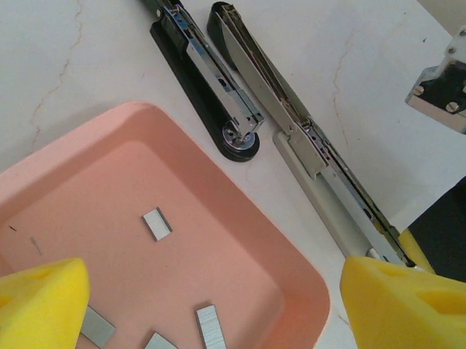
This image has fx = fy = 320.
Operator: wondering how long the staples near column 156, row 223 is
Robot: About 2cm.
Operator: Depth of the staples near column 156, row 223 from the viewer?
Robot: About 22cm from the camera.
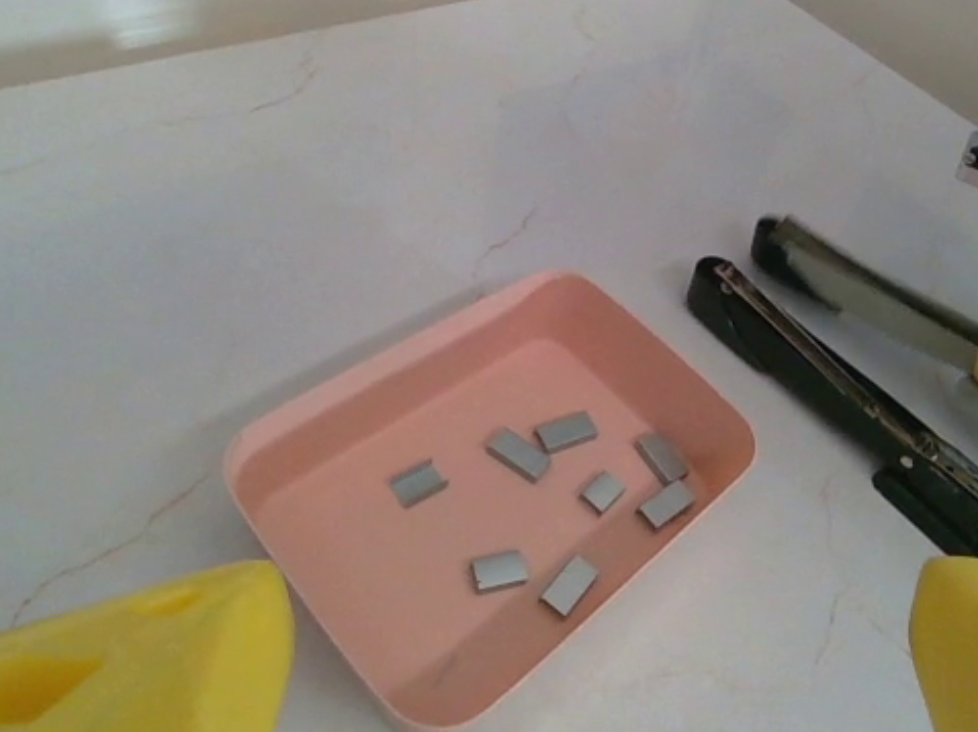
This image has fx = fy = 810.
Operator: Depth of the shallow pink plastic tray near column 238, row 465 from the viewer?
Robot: About 29cm from the camera.
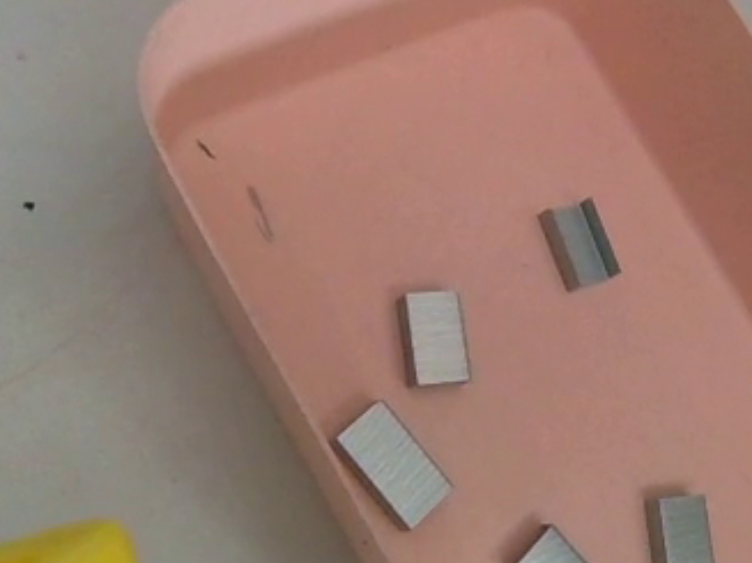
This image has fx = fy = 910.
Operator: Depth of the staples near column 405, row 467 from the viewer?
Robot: About 18cm from the camera.
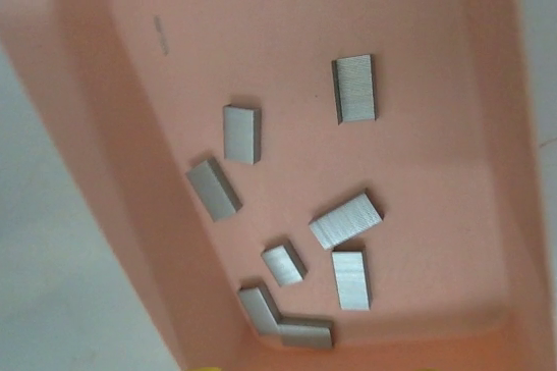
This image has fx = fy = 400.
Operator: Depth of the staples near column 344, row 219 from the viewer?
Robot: About 15cm from the camera.
